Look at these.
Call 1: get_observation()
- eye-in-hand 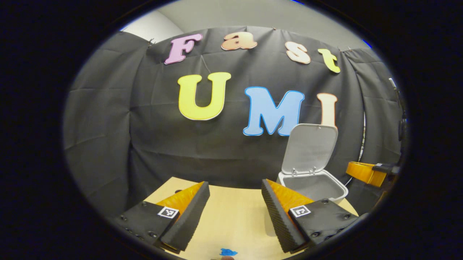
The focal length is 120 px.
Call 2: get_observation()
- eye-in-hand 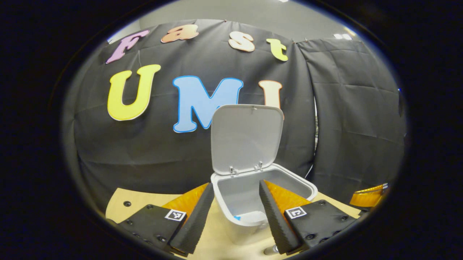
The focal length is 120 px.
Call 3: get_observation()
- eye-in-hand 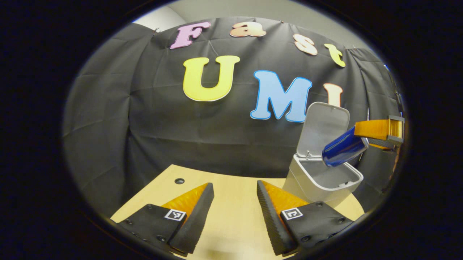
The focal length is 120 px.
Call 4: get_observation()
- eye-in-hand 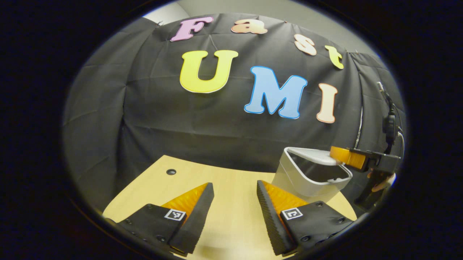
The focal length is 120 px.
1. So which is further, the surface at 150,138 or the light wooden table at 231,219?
the surface at 150,138
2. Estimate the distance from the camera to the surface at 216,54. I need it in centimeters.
55.7 centimetres
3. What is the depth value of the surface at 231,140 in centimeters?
69.9 centimetres
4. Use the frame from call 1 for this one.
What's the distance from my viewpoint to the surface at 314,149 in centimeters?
35.0 centimetres
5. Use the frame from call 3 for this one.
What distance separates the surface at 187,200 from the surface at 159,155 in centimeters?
82.1 centimetres
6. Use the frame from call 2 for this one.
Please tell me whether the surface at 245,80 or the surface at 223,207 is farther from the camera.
the surface at 245,80
